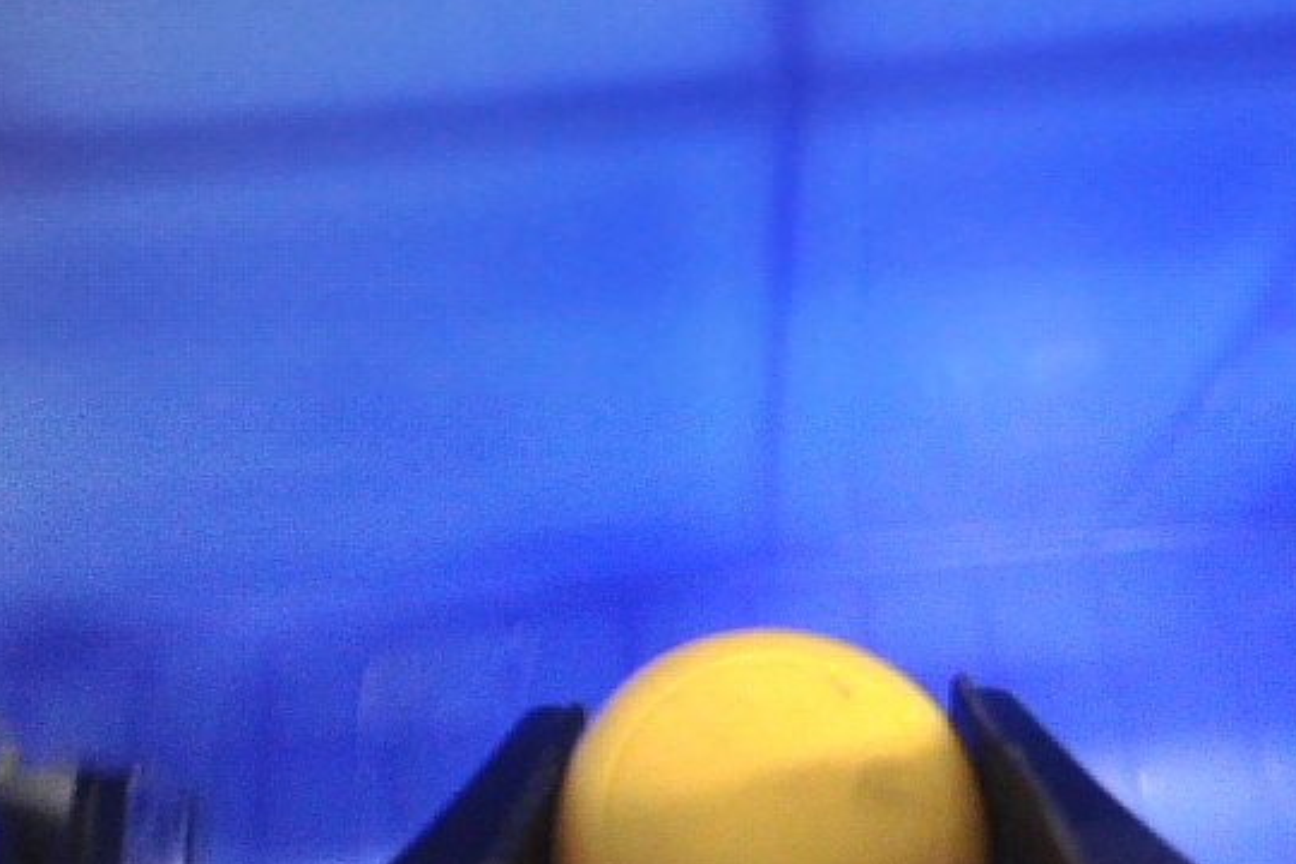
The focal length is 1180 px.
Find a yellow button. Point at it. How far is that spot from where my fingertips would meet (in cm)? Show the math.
Where the fingertips would meet: at (776, 788), depth: about 11.7 cm
Yellow button: at (771, 838), depth: about 9.4 cm
Ahead = object depth - fingertip depth = 9.4 - 11.7 = -2.3 cm
Right of the fingertips: about -0.1 cm
Down from the fingertips: about -0.2 cm
Distance = sqrt(ahead^2 + right^2 + down^2) = sqrt((-2.3)^2 + (-0.1)^2 + (-0.2)^2) = 2.3 cm
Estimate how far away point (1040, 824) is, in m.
0.09
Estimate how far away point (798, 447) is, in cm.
17.8
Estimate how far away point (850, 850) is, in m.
0.09
